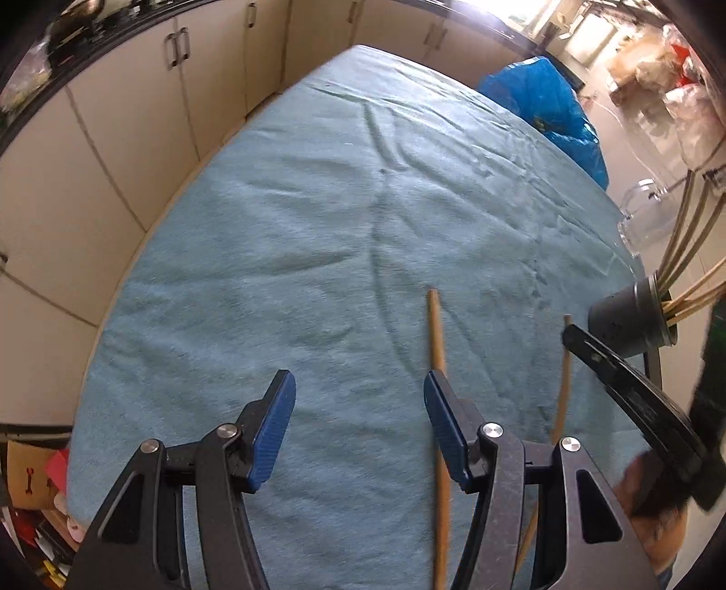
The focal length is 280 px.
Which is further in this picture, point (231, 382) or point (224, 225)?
point (224, 225)

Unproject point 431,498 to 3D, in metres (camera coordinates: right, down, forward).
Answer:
(0.046, 0.126, 0.144)

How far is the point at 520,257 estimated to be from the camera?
231 mm

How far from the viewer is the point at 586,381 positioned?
0.210 meters

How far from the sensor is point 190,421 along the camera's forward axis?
12.6cm

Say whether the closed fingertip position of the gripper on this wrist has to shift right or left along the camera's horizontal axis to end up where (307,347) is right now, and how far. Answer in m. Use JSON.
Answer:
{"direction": "left", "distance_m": 0.030}

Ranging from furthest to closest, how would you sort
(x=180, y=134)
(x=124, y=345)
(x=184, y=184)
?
1. (x=184, y=184)
2. (x=180, y=134)
3. (x=124, y=345)

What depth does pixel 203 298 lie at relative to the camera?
150 millimetres

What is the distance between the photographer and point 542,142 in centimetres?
35.5

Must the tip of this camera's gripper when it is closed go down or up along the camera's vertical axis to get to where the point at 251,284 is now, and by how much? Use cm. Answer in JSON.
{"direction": "up", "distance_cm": 4.6}

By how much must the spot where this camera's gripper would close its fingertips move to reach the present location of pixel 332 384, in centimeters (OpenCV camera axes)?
(-1.6, 1.2, 2.5)

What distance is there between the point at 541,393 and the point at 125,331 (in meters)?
0.313

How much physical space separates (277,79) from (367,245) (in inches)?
64.20

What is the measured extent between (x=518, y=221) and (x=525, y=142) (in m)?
0.211

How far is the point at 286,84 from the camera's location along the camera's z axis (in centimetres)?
120.9

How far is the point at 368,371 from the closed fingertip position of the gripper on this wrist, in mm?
34

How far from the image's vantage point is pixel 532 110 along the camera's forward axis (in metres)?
0.514

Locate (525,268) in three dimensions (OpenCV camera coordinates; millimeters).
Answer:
(156, -33, 229)

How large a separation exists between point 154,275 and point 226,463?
14.3cm

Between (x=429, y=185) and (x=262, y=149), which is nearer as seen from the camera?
(x=262, y=149)

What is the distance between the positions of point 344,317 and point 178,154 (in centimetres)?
107.6

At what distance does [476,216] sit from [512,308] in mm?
90

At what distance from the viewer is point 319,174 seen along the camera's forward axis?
203mm

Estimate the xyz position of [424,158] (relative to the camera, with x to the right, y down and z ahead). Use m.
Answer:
(0.063, -0.142, 0.242)

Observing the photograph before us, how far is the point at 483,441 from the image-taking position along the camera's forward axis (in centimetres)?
7.1

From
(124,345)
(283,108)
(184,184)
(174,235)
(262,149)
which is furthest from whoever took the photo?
(184,184)

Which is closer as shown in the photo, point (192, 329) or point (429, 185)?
point (192, 329)
